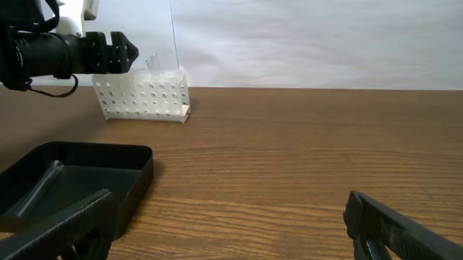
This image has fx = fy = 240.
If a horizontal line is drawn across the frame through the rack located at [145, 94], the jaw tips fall below it.
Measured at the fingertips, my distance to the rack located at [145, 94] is 16.2 in.
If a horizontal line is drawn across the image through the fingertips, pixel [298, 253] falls below it.
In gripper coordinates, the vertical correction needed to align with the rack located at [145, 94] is 3.1 in down.
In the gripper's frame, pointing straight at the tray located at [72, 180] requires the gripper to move down.
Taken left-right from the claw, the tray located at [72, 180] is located 9.4 in to the left.
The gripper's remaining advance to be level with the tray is 7.7 in.
